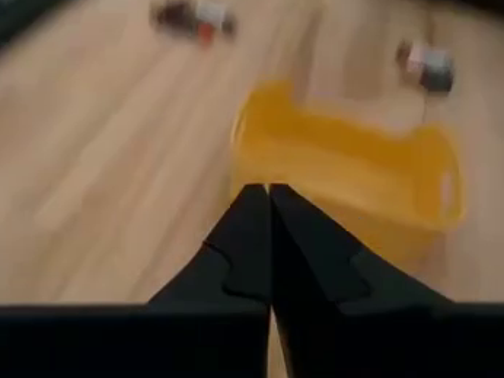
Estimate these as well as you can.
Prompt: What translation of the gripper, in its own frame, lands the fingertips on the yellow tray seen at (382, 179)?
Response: 11.6 centimetres to the right, then 11.2 centimetres down, then 23.9 centimetres forward

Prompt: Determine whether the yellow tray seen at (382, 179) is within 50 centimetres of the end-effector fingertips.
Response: yes

